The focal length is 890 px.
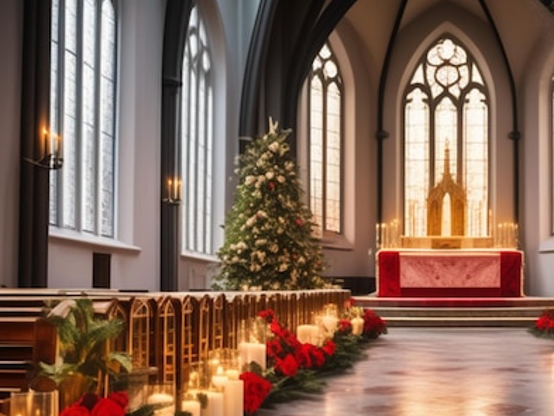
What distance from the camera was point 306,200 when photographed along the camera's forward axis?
22.6 meters

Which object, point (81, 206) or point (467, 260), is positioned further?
point (467, 260)

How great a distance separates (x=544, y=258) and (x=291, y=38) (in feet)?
29.1

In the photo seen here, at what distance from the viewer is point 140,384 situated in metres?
3.99

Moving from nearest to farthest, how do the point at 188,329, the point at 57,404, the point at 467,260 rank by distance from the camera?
the point at 57,404 < the point at 188,329 < the point at 467,260

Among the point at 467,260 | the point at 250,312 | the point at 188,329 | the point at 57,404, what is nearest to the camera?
the point at 57,404

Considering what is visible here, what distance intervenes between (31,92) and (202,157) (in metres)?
7.91

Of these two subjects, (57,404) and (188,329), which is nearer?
(57,404)

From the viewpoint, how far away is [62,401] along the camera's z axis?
3.21 metres

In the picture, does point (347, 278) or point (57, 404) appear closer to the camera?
point (57, 404)

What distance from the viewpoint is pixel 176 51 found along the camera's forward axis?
14.0 metres

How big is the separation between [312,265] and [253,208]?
1.39 metres

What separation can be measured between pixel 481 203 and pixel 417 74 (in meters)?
4.41

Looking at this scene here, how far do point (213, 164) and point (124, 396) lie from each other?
14436 millimetres

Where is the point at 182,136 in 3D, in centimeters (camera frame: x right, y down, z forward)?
(-167, -127, 1578)

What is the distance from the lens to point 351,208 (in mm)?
24310

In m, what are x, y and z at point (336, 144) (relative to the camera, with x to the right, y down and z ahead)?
(1.61, -1.73, 24.47)

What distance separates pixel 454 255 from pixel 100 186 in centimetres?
965

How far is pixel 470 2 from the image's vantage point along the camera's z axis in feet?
81.6

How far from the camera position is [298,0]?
67.6 feet

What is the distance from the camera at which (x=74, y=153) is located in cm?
1132

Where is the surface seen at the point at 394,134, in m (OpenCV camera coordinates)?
(3.25, -2.04, 25.02)

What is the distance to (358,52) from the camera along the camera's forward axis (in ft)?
81.4
